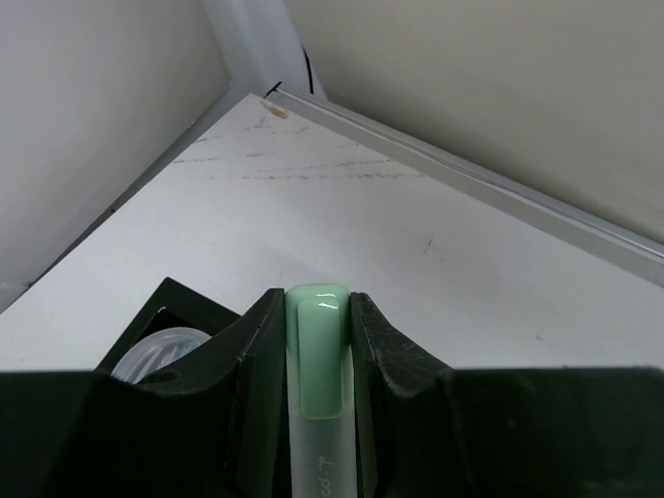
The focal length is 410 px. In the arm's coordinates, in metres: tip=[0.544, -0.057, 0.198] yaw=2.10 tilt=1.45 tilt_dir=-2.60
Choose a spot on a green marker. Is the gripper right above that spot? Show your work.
Green marker: pixel (315, 363)
Spot straight below the gripper: (318, 299)
Error right in the image ≈ -0.001 m
Error up in the image ≈ -0.025 m
Image right, in the arm's axes = (cos(yaw), sin(yaw)) = (cos(2.10), sin(2.10)) = (-0.505, 0.863)
Image up, in the arm's axes = (-sin(yaw), cos(yaw)) = (-0.863, -0.505)
Move = error right * image right + error up * image up = -0.001 * (-0.505, 0.863) + (-0.025) * (-0.863, -0.505) = (0.022, 0.012) m
Target = tip + move = (0.544, -0.057) + (0.022, 0.012) = (0.566, -0.045) m
Length of the move = sqrt(0.022^2 + 0.012^2) = 0.025 m
Lined up (within 0.02 m)? 0.025 >= 0.02, so no
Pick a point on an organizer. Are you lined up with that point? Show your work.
Organizer: pixel (158, 308)
Spot straight below the gripper: (318, 299)
Error right in the image ≈ -0.094 m
Error up in the image ≈ 0.024 m, after correcting for the viewing angle (in raw pixels, the point is below the landing spot)
Image right, in the arm's axes = (cos(yaw), sin(yaw)) = (cos(2.10), sin(2.10)) = (-0.505, 0.863)
Image up, in the arm's axes = (-sin(yaw), cos(yaw)) = (-0.863, -0.505)
Move = error right * image right + error up * image up = -0.094 * (-0.505, 0.863) + 0.024 * (-0.863, -0.505) = (0.027, -0.093) m
Target = tip + move = (0.544, -0.057) + (0.027, -0.093) = (0.571, -0.150) m
Length of the move = sqrt(0.027^2 + (-0.093)^2) = 0.097 m
Lined up (within 0.02 m)? 0.097 >= 0.02, so no
